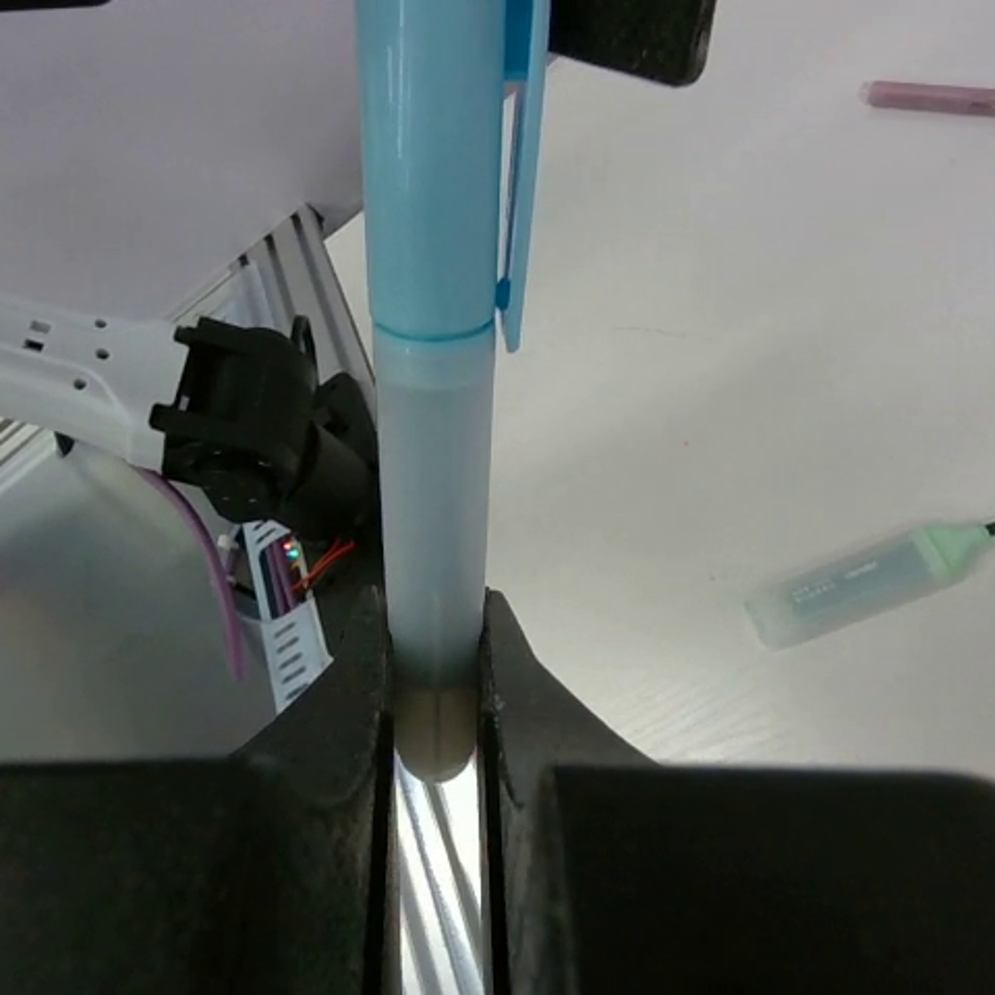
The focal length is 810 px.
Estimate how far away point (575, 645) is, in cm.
40.2
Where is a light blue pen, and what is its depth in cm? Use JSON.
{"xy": [428, 477], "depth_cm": 9.8}
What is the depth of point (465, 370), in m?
0.090
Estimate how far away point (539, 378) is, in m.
0.483
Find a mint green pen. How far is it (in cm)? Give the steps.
Location: (873, 581)
Endpoints: (864, 546), (889, 608)
Size in the image = sqrt((889 - 864)^2 + (608 - 546)^2) = 67 px
Real size: about 2.7 cm
Depth = focal length * real size / size in the image = 810 * 2.7 / 67 = 32.6 cm
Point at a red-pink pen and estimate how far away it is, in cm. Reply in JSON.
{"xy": [977, 98], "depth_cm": 40.1}
